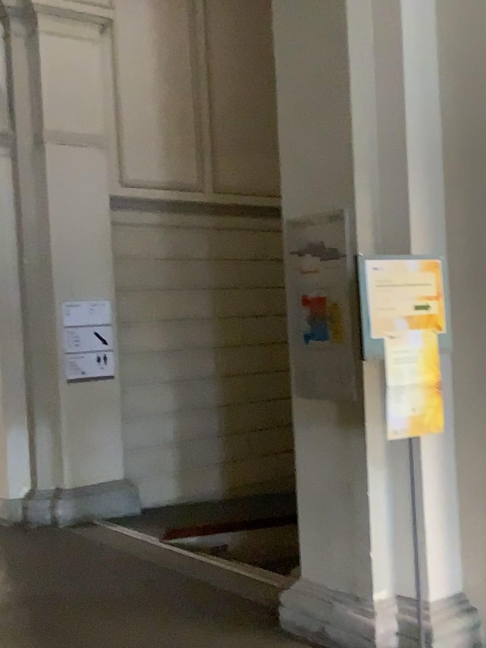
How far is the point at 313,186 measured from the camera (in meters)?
4.17

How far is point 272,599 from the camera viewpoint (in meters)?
4.81

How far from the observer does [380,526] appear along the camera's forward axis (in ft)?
12.7

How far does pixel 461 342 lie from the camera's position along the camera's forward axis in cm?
394

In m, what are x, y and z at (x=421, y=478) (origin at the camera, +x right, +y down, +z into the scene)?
(0.81, 0.71, 3.86)

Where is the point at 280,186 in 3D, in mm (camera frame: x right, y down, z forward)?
(191, -694, 4299)

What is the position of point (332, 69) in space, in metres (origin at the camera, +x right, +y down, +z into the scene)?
(0.43, -1.22, 4.09)

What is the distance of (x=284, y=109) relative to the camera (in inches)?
165

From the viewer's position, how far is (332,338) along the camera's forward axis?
4119 mm

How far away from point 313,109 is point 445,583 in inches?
91.4

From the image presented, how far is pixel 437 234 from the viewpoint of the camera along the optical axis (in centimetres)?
397

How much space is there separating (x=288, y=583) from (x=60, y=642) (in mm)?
1318

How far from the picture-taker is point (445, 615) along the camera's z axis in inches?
150

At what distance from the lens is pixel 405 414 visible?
11.0 feet
